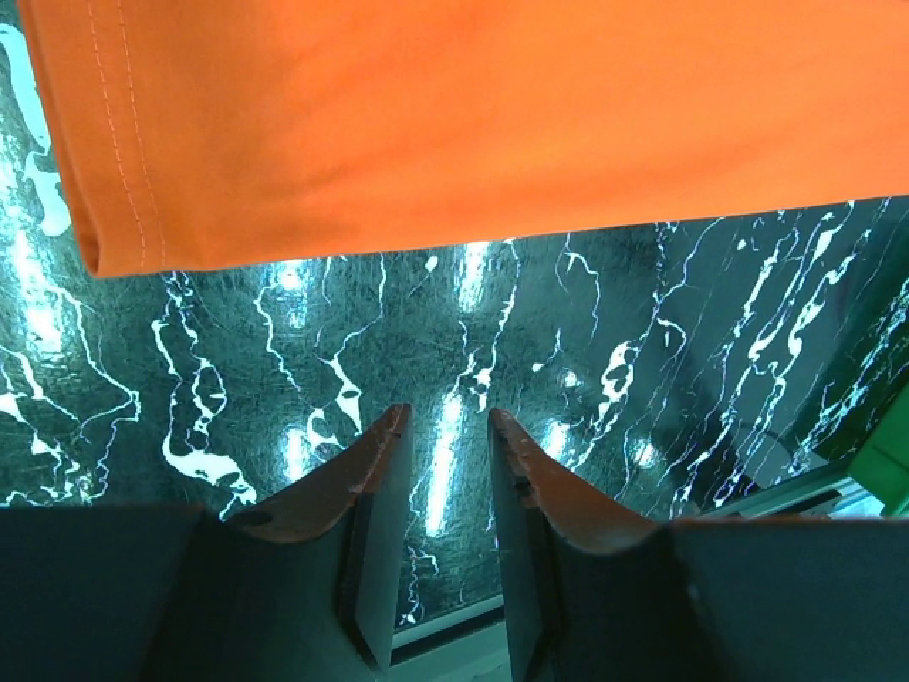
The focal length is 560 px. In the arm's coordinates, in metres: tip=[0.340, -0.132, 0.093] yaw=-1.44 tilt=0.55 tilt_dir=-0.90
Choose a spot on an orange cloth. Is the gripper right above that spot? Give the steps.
Orange cloth: at (229, 131)
Going straight down, the gripper lands at: (351, 289)
Error right in the picture ≈ -0.033 m
Error up in the picture ≈ 0.063 m
Picture right, in the arm's axes = (cos(yaw), sin(yaw)) = (cos(-1.44), sin(-1.44)) = (0.130, -0.991)
Picture up, in the arm's axes = (-sin(yaw), cos(yaw)) = (0.991, 0.130)
Move = error right × picture right + error up × picture up = -0.033 × (0.130, -0.991) + 0.063 × (0.991, 0.130) = (0.058, 0.041) m
Target = tip + move = (0.340, -0.132) + (0.058, 0.041) = (0.398, -0.091) m
Distance to move = √(0.058² + 0.041²) = 0.071 m
Lined up (within 0.02 m)? 0.071 ≥ 0.02, so no
